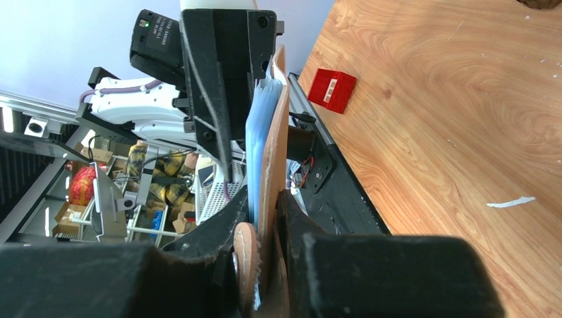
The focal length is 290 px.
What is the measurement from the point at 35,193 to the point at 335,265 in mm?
5384

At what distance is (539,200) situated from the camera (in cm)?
20.5

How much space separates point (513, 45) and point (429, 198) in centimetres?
15.6

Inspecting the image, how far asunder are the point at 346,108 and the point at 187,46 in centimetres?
33.3

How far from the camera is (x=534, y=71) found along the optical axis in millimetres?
228

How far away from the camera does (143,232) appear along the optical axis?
4.084m

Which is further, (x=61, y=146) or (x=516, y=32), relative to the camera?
(x=61, y=146)

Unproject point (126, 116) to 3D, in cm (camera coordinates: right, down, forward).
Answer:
(-23.9, -6.4, 44.7)

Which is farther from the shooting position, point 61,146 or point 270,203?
point 61,146

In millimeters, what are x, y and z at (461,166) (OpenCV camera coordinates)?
(173, 9, 266)

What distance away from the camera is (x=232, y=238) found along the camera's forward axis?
84mm

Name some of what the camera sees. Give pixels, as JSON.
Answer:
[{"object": "brown cover", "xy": [268, 152]}]

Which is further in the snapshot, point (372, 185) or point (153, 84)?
point (153, 84)

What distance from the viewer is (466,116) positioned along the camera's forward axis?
10.74 inches

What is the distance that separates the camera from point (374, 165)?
38.0cm

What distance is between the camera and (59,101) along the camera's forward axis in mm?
727

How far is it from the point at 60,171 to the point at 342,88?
16.482ft

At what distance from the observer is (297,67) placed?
2.497 ft
